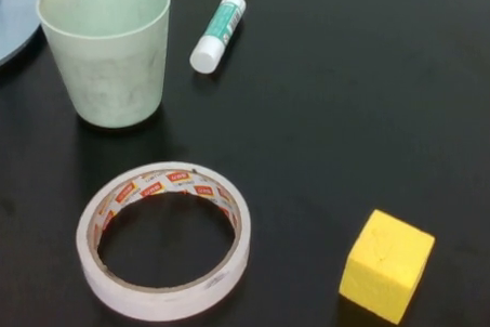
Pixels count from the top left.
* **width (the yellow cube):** 37 millimetres
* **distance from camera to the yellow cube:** 334 millimetres
